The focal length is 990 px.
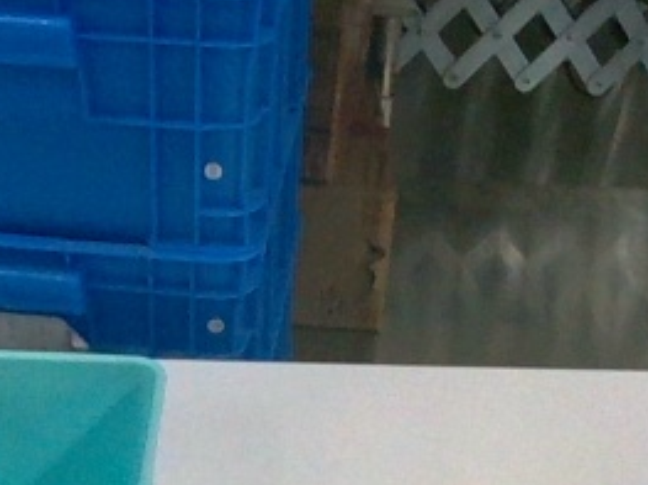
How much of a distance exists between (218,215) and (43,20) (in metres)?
0.151

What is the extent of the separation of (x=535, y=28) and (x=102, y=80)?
1087mm

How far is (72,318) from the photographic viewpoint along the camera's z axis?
0.634 meters

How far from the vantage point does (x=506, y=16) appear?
1.496 m

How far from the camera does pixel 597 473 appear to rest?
525 mm

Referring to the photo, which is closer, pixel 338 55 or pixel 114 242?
pixel 114 242

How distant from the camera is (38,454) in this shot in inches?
16.08

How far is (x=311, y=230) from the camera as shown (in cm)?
107.2

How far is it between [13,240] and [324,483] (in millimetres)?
258

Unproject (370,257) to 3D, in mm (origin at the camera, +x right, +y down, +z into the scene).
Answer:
(49, 18, 1089)

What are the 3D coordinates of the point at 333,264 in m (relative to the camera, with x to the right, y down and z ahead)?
(0.008, 0.026, 1.091)

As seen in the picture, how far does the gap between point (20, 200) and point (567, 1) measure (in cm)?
110.7

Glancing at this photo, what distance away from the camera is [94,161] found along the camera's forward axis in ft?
1.949

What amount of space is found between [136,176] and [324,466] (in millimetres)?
212

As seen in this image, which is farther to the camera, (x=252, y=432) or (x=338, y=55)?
(x=338, y=55)

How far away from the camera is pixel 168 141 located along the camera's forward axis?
586 millimetres

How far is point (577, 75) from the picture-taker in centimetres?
157.7

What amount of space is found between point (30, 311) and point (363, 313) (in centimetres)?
54.5

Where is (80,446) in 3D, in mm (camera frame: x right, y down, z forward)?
(-104, 87, 409)

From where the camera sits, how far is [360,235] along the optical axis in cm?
107.8
